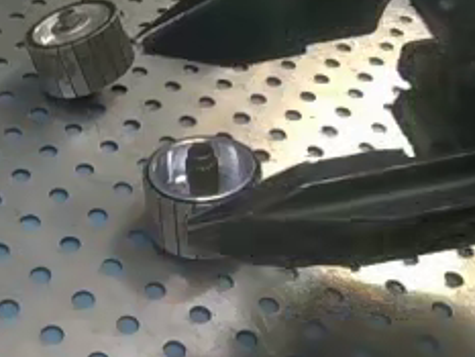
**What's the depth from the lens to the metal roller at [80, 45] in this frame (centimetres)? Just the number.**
28.3

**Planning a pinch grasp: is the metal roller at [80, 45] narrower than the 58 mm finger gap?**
Yes.

